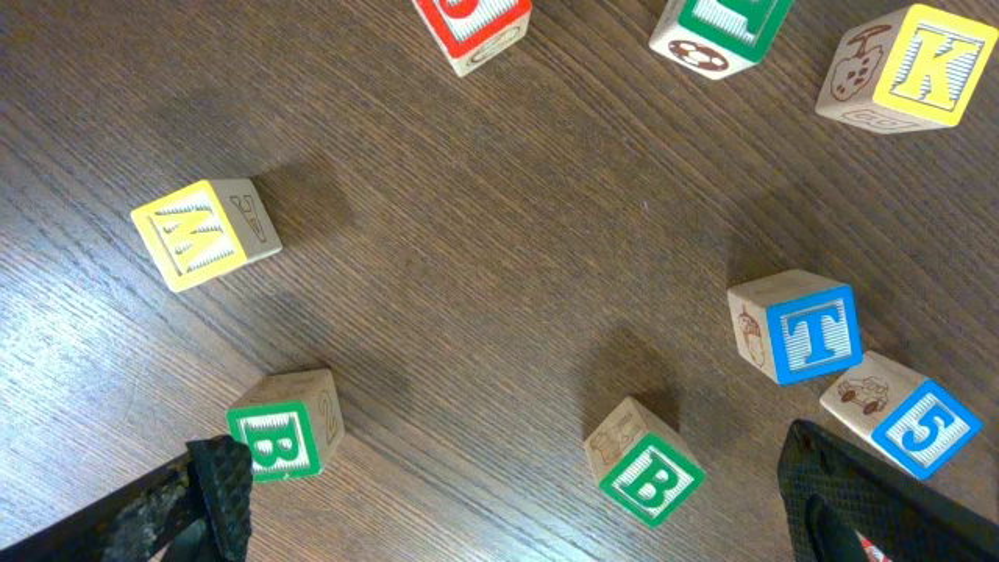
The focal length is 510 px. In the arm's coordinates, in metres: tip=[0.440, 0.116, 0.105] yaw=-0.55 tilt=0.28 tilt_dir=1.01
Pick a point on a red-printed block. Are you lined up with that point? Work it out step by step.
Red-printed block: pixel (476, 25)
Going straight down, the gripper lands at: (496, 316)
Offset right in the image ≈ -0.007 m
Offset up in the image ≈ 0.100 m
Image right, in the arm's axes = (cos(yaw), sin(yaw)) = (cos(-0.55), sin(-0.55)) = (0.853, -0.523)
Image up, in the arm's axes = (-sin(yaw), cos(yaw)) = (0.523, 0.853)
Move = offset right × image right + offset up × image up = -0.007 × (0.853, -0.523) + 0.100 × (0.523, 0.853) = (0.046, 0.089) m
Target = tip + move = (0.440, 0.116) + (0.046, 0.089) = (0.486, 0.205) m
Length of the move = √(0.046² + 0.089²) = 0.100 m
Lined up (within 0.02 m)? 0.100 ≥ 0.02, so no
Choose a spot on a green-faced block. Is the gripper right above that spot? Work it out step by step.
Green-faced block: pixel (650, 475)
Going straight down, the gripper lands at: (496, 316)
Offset right in the image ≈ 0.057 m
Offset up in the image ≈ -0.052 m
Image right, in the arm's axes = (cos(yaw), sin(yaw)) = (cos(-0.55), sin(-0.55)) = (0.853, -0.523)
Image up, in the arm's axes = (-sin(yaw), cos(yaw)) = (0.523, 0.853)
Move = offset right × image right + offset up × image up = 0.057 × (0.853, -0.523) + (-0.052) × (0.523, 0.853) = (0.021, -0.074) m
Target = tip + move = (0.440, 0.116) + (0.021, -0.074) = (0.461, 0.042) m
Length of the move = √(0.021² + (-0.074)²) = 0.077 m
Lined up (within 0.02 m)? 0.077 ≥ 0.02, so no
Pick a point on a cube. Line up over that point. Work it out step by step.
Cube: pixel (206, 228)
Going straight down, the gripper lands at: (496, 316)
Offset right in the image ≈ -0.097 m
Offset up in the image ≈ 0.037 m
Image right, in the arm's axes = (cos(yaw), sin(yaw)) = (cos(-0.55), sin(-0.55)) = (0.853, -0.523)
Image up, in the arm's axes = (-sin(yaw), cos(yaw)) = (0.523, 0.853)
Move = offset right × image right + offset up × image up = -0.097 × (0.853, -0.523) + 0.037 × (0.523, 0.853) = (-0.063, 0.082) m
Target = tip + move = (0.440, 0.116) + (-0.063, 0.082) = (0.377, 0.198) m
Length of the move = √((-0.063)² + 0.082²) = 0.103 m
Already lined up (within 0.02 m)? 0.103 ≥ 0.02, so no
